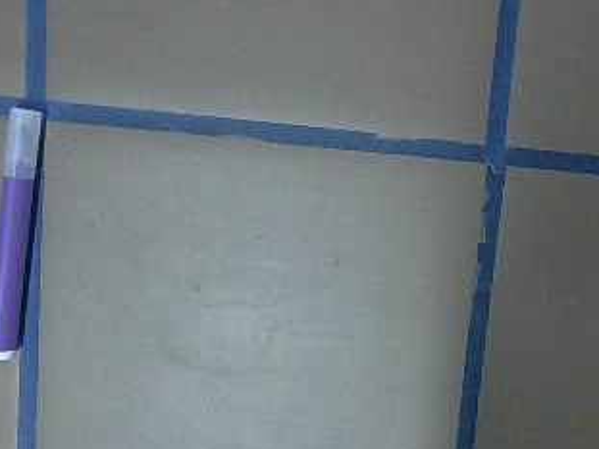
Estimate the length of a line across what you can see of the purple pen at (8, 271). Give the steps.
Real span: about 13.2 cm
Endpoints: (0, 360), (25, 110)
Span in the image = sqrt((25 - 0)^2 + (360 - 110)^2) = 251 px
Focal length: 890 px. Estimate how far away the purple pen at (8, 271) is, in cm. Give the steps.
Distance from the camera = focal length * real span / span in the image = 890 * 13.2 / 251 = 46.8 cm
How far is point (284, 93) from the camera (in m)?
0.463
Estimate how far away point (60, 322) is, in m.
0.485
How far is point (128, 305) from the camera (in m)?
0.483
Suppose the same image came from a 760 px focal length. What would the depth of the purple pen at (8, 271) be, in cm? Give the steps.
Distance from the camera = focal length * real span / span in the image = 760 * 13.2 / 251 = 40.0 cm
